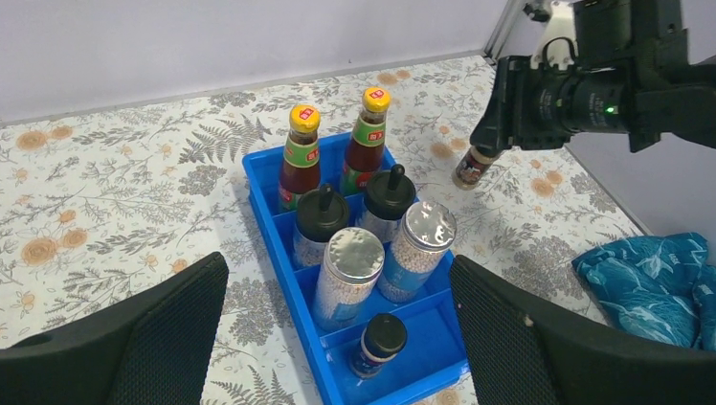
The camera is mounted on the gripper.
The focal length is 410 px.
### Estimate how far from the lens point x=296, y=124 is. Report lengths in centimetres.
43.9 centimetres

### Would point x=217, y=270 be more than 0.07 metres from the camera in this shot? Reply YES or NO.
YES

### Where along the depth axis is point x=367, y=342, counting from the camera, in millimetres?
405 millimetres

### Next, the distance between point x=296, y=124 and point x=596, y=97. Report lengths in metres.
0.285 metres

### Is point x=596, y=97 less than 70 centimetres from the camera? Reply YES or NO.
YES

